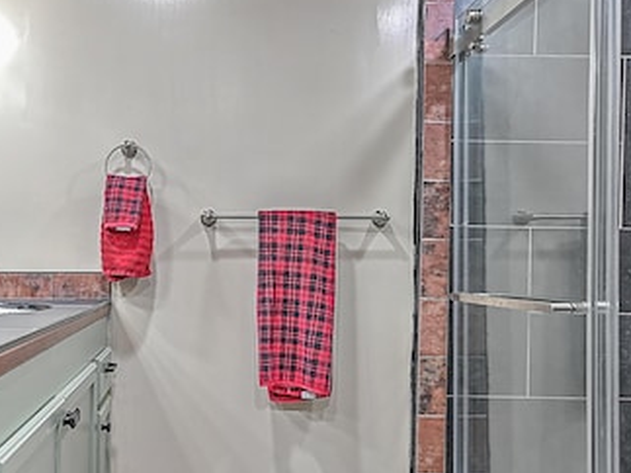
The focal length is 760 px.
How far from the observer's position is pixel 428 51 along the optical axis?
2483 mm

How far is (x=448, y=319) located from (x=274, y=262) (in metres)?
0.58

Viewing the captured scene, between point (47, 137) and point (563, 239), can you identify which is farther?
point (47, 137)

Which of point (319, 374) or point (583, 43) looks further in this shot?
point (319, 374)

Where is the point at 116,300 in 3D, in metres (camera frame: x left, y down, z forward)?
(0.63, 0.20, 2.32)

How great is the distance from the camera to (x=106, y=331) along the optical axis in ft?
7.22

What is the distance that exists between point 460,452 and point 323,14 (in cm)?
144

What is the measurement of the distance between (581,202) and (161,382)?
4.32 ft

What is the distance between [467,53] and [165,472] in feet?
5.21

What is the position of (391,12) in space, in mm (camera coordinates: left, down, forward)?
(-233, -709, 2495)

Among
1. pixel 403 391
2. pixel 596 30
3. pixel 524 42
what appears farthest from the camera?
pixel 403 391

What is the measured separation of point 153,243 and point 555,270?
116 centimetres

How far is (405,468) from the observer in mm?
2442

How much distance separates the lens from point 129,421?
7.59ft

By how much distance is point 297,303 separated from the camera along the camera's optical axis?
2.31 metres

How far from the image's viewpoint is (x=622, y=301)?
2.55m

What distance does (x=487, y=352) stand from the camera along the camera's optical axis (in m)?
2.24

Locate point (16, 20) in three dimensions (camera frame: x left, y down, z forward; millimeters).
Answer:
(950, -689, 2325)

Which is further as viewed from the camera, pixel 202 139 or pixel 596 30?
pixel 202 139

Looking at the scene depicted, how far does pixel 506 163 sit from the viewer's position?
2.15m

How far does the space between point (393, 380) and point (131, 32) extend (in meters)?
1.38

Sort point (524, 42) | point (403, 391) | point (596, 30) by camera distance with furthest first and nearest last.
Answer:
point (403, 391), point (524, 42), point (596, 30)

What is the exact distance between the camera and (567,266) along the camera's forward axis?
1.81 m
